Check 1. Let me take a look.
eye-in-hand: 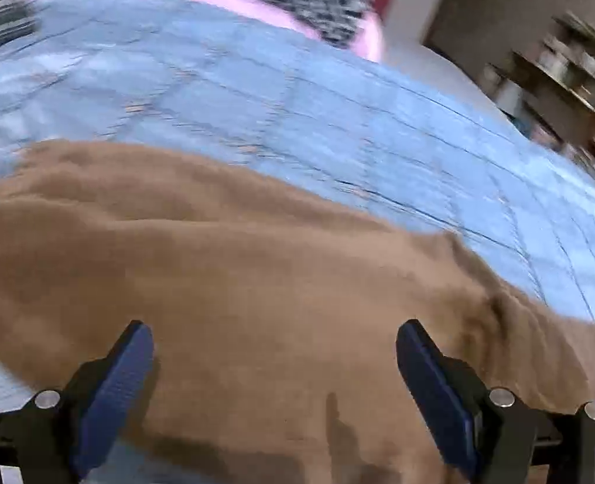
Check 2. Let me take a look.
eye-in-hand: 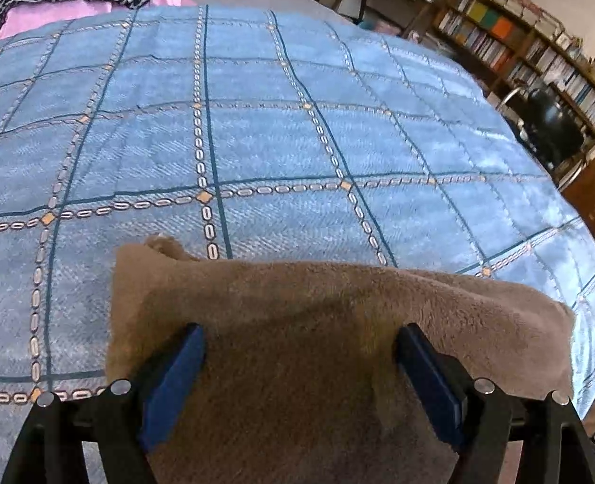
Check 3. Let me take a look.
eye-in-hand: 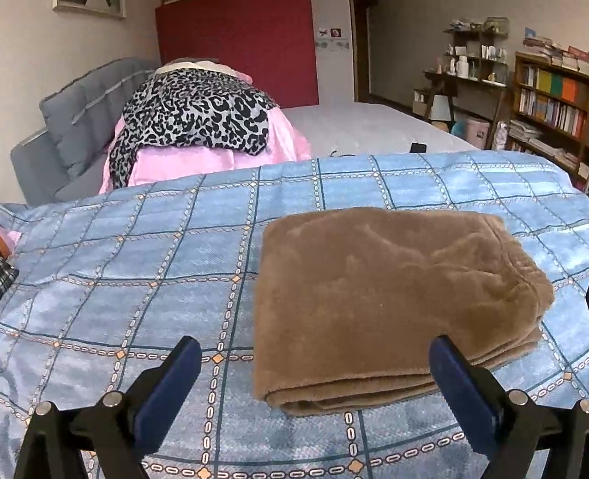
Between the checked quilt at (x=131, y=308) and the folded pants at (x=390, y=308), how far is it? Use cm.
33.5 cm or so.

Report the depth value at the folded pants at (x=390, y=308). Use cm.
Its depth is about 22.2 cm.

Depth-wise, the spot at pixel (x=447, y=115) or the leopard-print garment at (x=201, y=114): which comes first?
The nearer one is the leopard-print garment at (x=201, y=114).

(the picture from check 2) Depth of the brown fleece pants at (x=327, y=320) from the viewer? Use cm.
The camera is 12.5 cm from the brown fleece pants at (x=327, y=320).

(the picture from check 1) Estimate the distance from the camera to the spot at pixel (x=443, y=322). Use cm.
Close to 25.4 cm.

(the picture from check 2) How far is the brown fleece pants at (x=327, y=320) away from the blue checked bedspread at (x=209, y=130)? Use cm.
Roughly 21.7 cm.

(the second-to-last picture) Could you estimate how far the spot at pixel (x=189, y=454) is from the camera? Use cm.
The camera is 8.6 cm from the spot at pixel (x=189, y=454).

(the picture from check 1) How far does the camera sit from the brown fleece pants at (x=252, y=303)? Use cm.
Approximately 18.1 cm.

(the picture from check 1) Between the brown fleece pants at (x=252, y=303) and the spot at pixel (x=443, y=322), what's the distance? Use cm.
roughly 15.6 cm

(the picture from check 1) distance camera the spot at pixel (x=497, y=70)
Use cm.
It's roughly 311.9 cm from the lens.

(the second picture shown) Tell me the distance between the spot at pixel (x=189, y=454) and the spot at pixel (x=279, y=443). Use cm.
Approximately 3.7 cm.

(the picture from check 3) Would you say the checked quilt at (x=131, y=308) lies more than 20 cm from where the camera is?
Yes.

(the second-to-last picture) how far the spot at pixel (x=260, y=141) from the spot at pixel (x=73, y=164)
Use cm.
Roughly 17.7 cm.

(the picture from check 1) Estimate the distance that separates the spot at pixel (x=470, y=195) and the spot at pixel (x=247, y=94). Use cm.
I get 34.8 cm.

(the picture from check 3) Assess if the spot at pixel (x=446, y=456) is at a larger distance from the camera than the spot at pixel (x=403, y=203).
No.

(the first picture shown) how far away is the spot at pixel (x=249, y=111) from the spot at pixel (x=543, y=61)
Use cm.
Somewhere around 338.3 cm.

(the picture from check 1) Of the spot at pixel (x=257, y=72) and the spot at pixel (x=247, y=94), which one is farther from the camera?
The spot at pixel (x=257, y=72) is deeper.

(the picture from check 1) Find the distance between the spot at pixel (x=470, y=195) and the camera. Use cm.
That's 48.4 cm.

